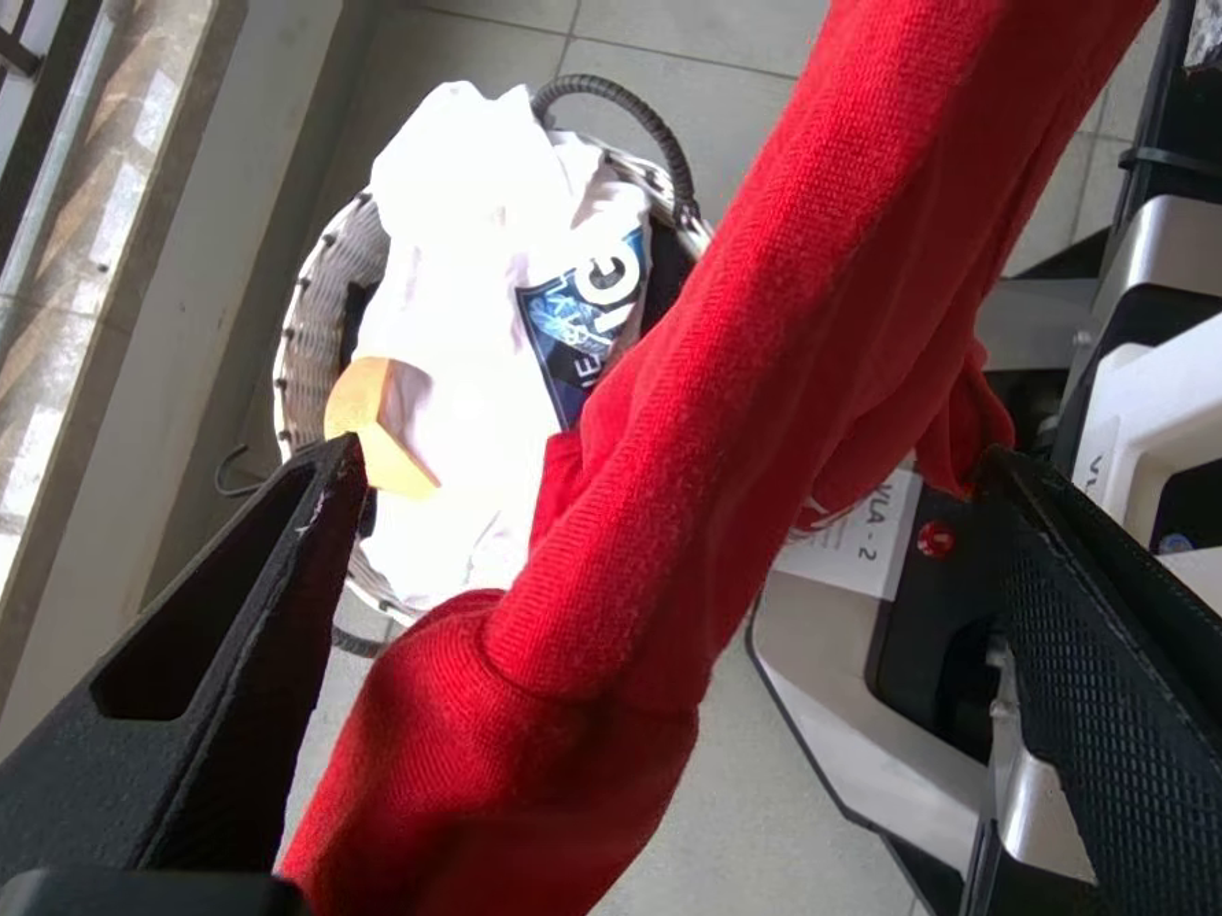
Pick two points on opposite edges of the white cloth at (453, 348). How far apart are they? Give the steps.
Physical size ≈ 34.4 cm
Edges: (375, 566), (536, 122)
Size in the image = √((536 - 375)² + (566 - 122)²) = 472 px
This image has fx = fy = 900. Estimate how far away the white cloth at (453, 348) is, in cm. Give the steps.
Distance from the camera = focal length × physical size / size in the image = 900 × 34.4 / 472 = 65.6 cm
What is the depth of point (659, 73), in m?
1.043
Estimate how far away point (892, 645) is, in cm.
69.2
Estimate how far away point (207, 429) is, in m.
0.994
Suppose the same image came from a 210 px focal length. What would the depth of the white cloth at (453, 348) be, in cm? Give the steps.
Distance from the camera = focal length × physical size / size in the image = 210 × 34.4 / 472 = 15.3 cm
